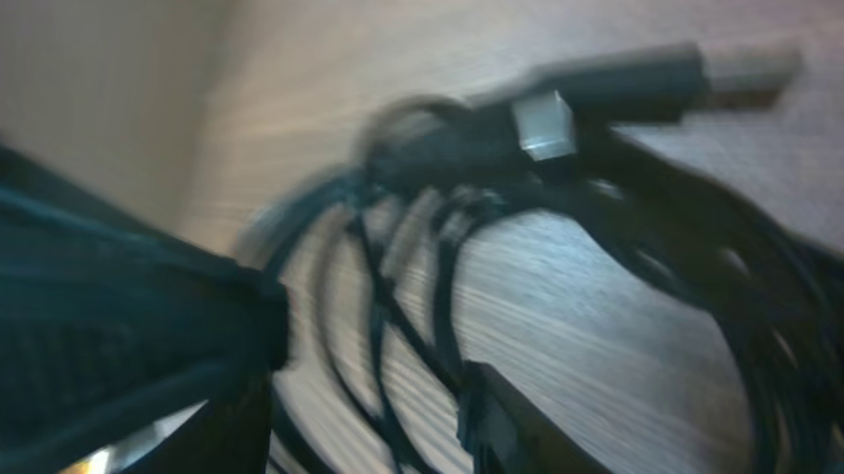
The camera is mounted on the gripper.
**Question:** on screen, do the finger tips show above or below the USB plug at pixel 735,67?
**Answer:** below

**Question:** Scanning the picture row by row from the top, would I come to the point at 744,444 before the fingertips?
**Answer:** no

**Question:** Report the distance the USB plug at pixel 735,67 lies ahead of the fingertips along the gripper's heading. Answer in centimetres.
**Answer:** 7

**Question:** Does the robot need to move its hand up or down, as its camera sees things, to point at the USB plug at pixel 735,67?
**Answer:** up

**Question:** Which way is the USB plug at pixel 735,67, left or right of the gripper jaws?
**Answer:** right

